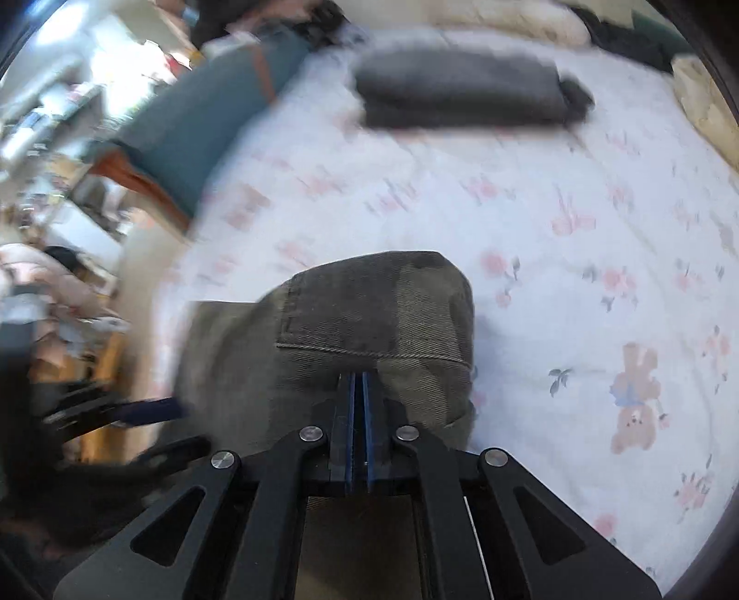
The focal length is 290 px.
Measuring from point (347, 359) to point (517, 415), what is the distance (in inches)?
4.56

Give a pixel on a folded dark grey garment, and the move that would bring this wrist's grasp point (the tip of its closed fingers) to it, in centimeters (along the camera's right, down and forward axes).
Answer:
(462, 92), offset (11.4, -27.6, 10.4)

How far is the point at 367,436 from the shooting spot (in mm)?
77

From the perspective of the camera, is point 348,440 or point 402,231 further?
point 402,231

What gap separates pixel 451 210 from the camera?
22.8cm

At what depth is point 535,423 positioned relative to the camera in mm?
138

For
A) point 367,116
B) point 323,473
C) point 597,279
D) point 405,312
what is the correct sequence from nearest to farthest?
point 323,473 → point 405,312 → point 597,279 → point 367,116

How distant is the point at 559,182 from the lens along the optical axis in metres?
0.199

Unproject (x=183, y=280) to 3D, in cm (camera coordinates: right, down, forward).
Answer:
(-23.1, -3.6, 32.3)

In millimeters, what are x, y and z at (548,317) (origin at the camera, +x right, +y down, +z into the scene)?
(128, 7, 162)

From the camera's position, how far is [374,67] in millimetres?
278

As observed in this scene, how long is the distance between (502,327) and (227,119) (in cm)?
53.4

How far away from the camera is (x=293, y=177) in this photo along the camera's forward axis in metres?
0.325

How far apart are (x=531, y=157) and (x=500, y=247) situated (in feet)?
0.422

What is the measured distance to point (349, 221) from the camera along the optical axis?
0.264m

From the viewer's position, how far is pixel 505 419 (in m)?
0.147

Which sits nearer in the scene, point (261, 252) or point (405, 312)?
point (405, 312)

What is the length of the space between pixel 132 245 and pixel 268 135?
2192 millimetres

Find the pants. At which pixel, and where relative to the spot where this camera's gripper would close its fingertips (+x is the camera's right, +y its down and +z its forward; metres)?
(379, 304), offset (0.008, -0.038, -0.009)
